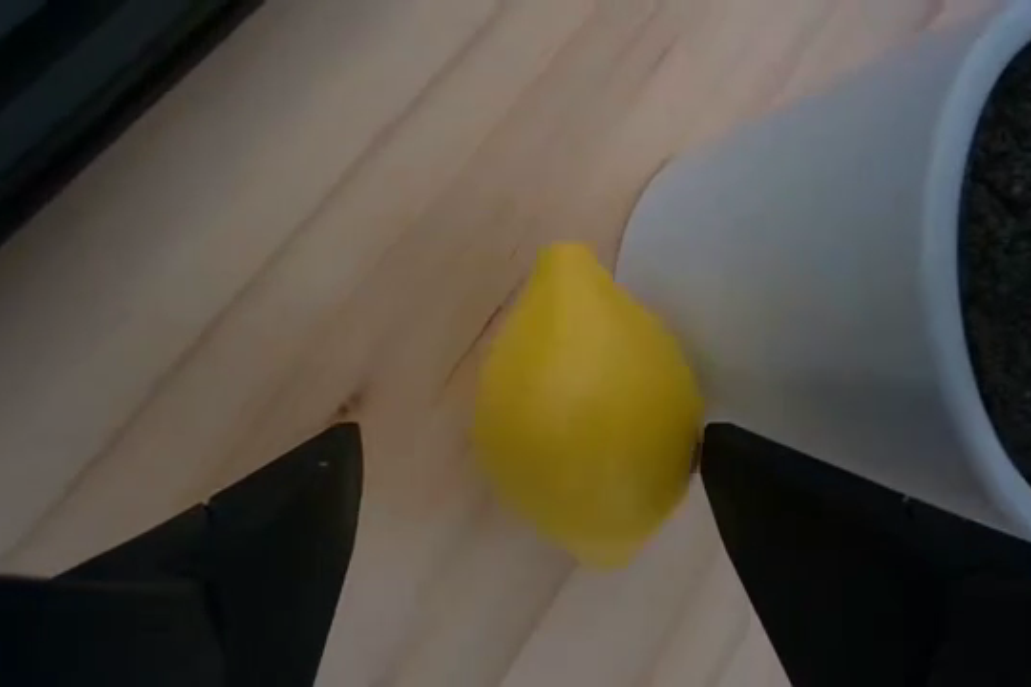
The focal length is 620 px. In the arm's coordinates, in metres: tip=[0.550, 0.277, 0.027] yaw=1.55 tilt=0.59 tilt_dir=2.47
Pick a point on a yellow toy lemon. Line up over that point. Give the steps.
Yellow toy lemon: at (589, 405)
Going straight down, the gripper lands at: (536, 457)
Gap right in the image ≈ 0.008 m
Gap up in the image ≈ 0.009 m
Image right, in the arm's axes = (cos(yaw), sin(yaw)) = (cos(1.55), sin(1.55)) = (0.021, 1.000)
Image up, in the arm's axes = (-sin(yaw), cos(yaw)) = (-1.000, 0.021)
Move = gap right × image right + gap up × image up = 0.008 × (0.021, 1.000) + 0.009 × (-1.000, 0.021) = (-0.009, 0.008) m
New position = tip + move = (0.550, 0.277) + (-0.009, 0.008) = (0.541, 0.285) m
Length of the move = √((-0.009)² + 0.008²) = 0.012 m
Already lined up (within 0.02 m)? 0.012 < 0.02, so yes
